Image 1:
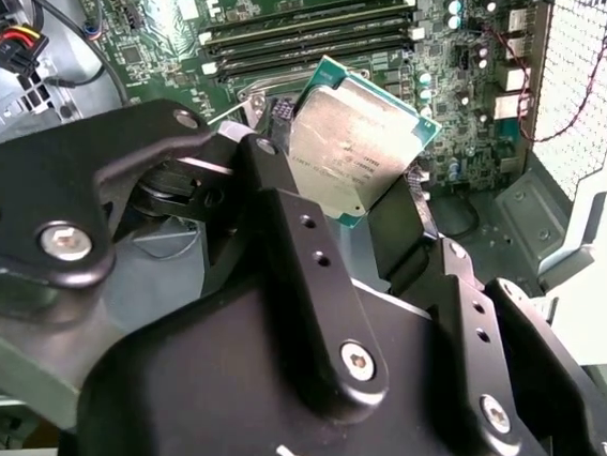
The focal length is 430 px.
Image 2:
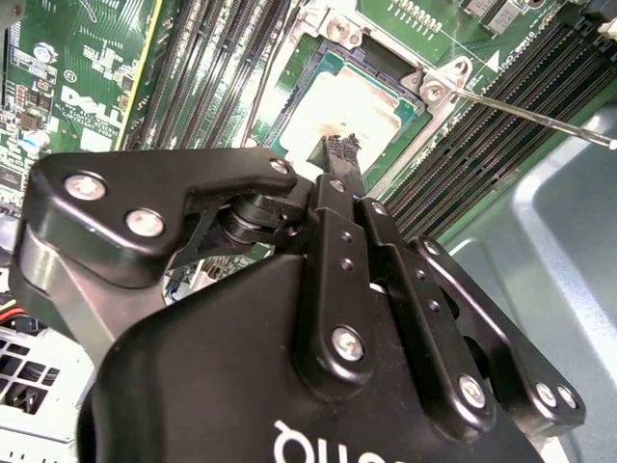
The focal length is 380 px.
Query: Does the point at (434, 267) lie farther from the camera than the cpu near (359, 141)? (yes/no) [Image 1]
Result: No
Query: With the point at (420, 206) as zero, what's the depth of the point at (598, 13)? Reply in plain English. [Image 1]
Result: The offset in depth of the point at (598, 13) relative to the point at (420, 206) is 6.4 cm.
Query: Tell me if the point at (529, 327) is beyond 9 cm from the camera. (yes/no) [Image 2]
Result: Yes
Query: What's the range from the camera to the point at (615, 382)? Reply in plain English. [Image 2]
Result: Relative to the camera, the point at (615, 382) sits at a depth of 11.9 cm.
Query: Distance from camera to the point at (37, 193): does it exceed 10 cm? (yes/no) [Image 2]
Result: No
